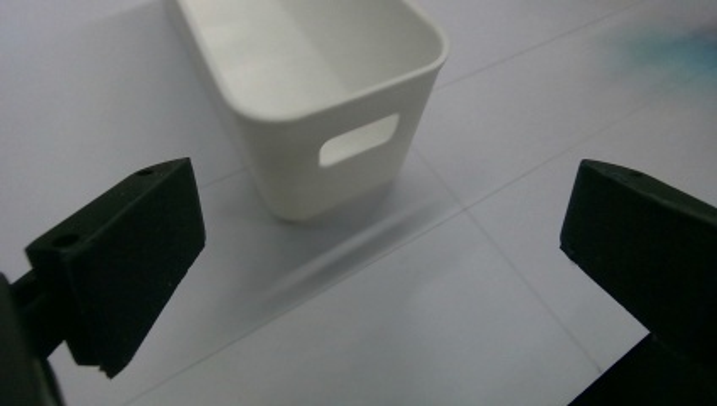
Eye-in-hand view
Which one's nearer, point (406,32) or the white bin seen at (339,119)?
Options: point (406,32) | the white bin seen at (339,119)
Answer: the white bin seen at (339,119)
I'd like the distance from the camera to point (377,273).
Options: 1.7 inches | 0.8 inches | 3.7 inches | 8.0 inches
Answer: 8.0 inches
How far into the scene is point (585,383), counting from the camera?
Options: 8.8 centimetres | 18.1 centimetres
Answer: 18.1 centimetres
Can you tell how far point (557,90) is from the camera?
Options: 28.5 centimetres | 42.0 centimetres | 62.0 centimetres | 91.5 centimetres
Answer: 28.5 centimetres
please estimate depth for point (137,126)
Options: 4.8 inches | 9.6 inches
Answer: 9.6 inches
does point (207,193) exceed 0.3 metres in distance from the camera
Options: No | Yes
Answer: No
